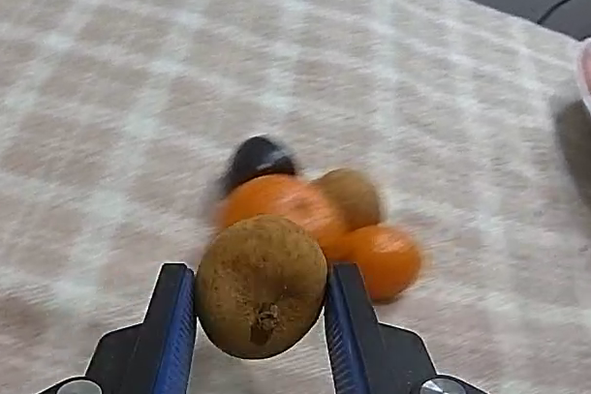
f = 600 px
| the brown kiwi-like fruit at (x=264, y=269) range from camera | 11 centimeters. |
